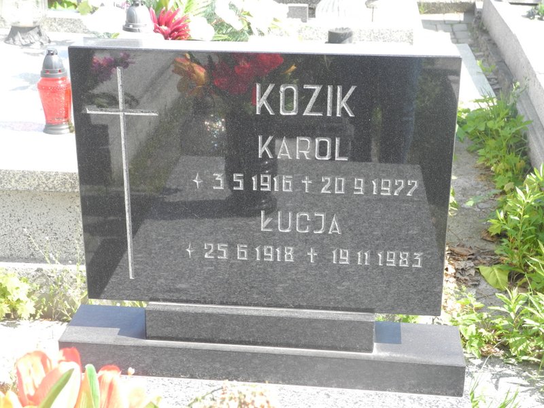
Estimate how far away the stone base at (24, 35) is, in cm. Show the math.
Edges: (4, 40), (50, 39)
True span ≈ 17.3 cm
Apparent span = √((50 − 4)² + (40 − 39)²) = 46 px
Focal length ≈ 960 px
Distance from the camera = focal length × true span ÷ apparent span = 960 × 17.3 ÷ 46 = 361.0 cm
